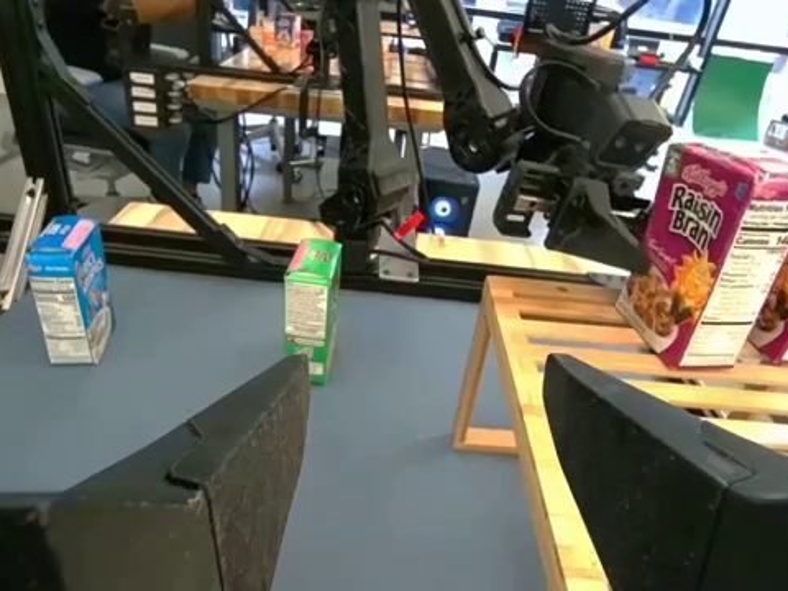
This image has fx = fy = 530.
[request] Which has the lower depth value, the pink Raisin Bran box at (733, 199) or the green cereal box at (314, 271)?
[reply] The pink Raisin Bran box
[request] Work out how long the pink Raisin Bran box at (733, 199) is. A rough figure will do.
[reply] 12 centimeters
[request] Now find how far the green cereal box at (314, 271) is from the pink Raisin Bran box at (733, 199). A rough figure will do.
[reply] 31 centimeters
